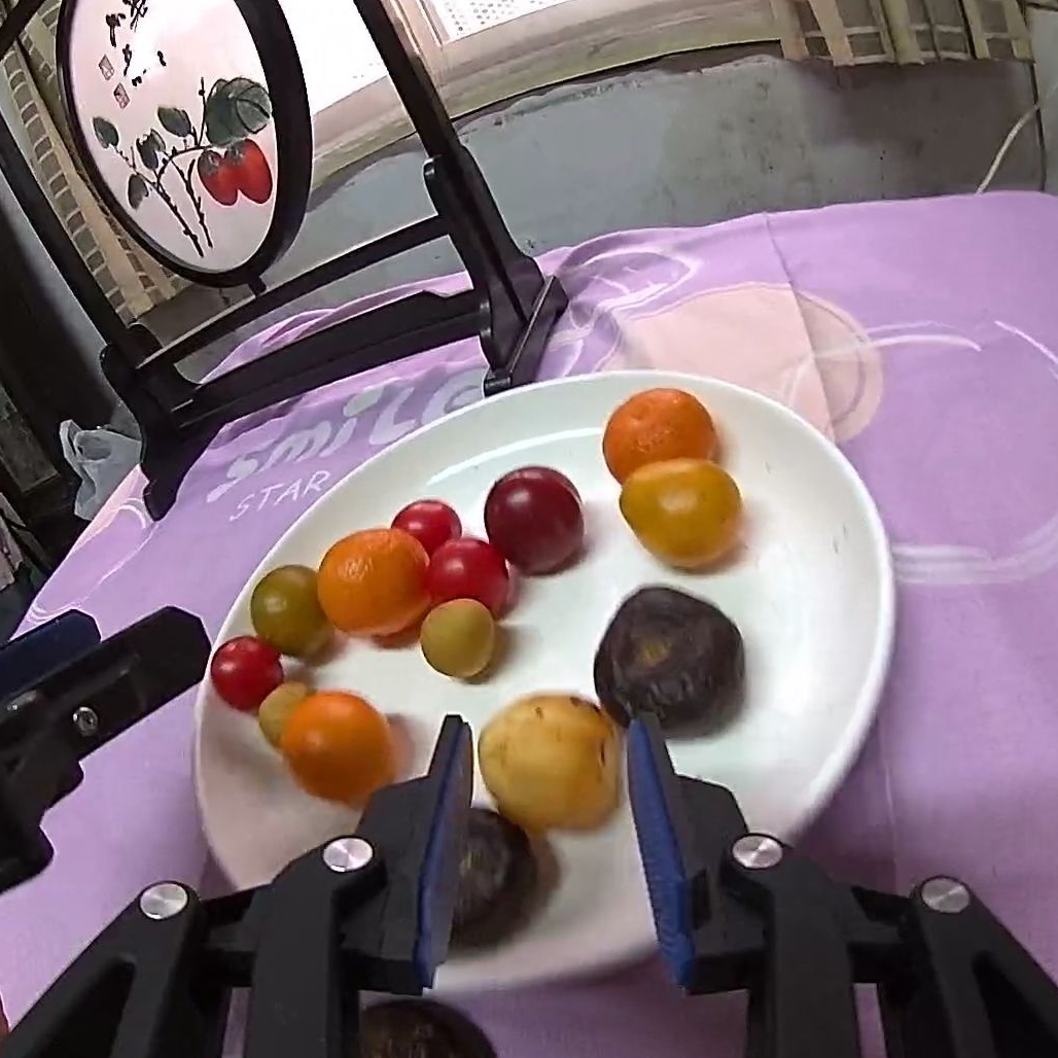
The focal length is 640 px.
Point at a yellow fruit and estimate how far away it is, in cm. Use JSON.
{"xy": [551, 763], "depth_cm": 15.1}
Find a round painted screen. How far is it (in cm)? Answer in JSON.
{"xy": [183, 99], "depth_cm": 25.2}
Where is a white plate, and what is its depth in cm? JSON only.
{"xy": [852, 562], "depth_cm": 17.5}
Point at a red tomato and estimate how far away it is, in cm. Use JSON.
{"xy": [247, 672], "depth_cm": 21.8}
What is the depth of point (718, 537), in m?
0.20
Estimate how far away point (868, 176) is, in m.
0.71
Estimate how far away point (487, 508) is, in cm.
23.6
